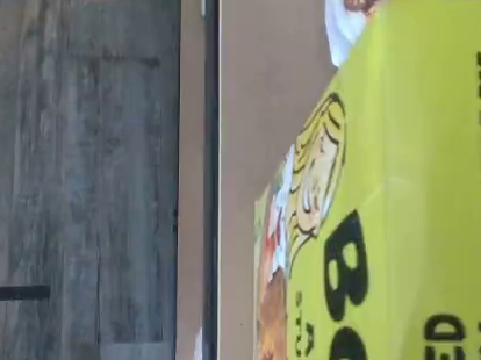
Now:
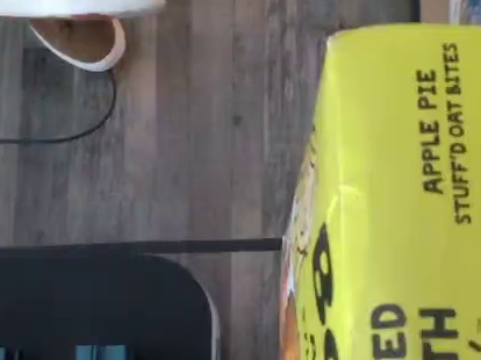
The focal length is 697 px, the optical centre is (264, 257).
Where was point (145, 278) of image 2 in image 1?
out of view
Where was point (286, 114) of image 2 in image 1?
[41, 149]
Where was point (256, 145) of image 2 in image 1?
[5, 182]
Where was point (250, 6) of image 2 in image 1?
[4, 30]
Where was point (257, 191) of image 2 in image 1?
[4, 233]
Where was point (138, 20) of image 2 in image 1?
out of view
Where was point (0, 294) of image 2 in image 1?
out of view
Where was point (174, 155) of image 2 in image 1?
out of view
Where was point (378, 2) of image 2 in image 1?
[145, 35]
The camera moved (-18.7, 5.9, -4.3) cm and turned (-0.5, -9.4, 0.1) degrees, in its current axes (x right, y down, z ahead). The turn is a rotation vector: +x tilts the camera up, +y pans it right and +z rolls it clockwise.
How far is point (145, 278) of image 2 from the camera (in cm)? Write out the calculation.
In image 1: out of view, so can't triangulate
Depth ≈ 69.7 cm
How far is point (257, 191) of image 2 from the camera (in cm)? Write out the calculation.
In image 1: (4, 233)
Lens distortion: small
Without the rotation = (4, 233) rotated by (0.5, 9.4, -0.1) degrees = (128, 228)
Parallax in x = 128 − 257 = -129 px
Pixels from centre = 128 − 264 = -136 px
Depth = (focal length × move right − pixels from centre × move ahead) ÷ parallax = (697 × (-18.7) − (-136) × (-4.3)) ÷ (-129) = (-13033.9 − 584.8) ÷ (-129) = -13618.7 ÷ (-129) = 105.6 cm
